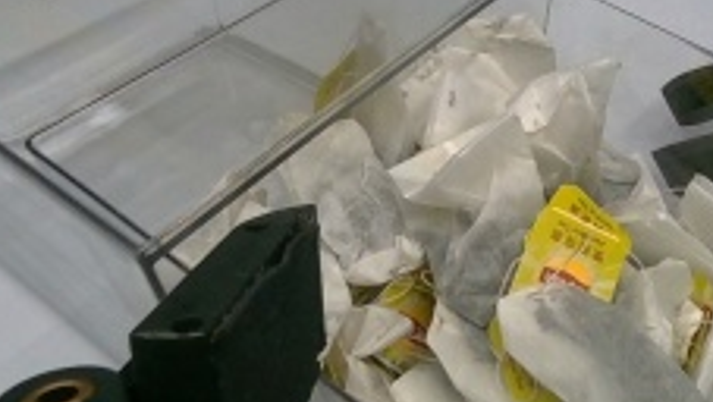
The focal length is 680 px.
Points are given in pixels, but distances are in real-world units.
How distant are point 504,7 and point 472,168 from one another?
5.8 centimetres

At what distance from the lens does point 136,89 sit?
336mm

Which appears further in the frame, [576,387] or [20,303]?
[20,303]

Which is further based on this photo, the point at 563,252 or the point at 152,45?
the point at 152,45

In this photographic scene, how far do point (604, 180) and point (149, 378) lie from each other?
161 millimetres

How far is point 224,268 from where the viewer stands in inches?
3.26

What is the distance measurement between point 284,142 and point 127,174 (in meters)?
0.167

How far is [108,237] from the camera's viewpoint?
139mm

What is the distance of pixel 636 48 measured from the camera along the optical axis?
0.644 feet

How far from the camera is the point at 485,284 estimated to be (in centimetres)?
17.7

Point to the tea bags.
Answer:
(548, 293)

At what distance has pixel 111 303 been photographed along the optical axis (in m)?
0.185

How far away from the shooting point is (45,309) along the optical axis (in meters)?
0.264

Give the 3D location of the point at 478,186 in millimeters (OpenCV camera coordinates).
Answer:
(34, -4, 183)

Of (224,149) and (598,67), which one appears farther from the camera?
(224,149)

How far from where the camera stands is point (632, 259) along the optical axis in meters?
0.188

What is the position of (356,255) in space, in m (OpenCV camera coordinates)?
(0.001, 0.015, 0.188)

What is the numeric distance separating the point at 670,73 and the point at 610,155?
0.100 ft
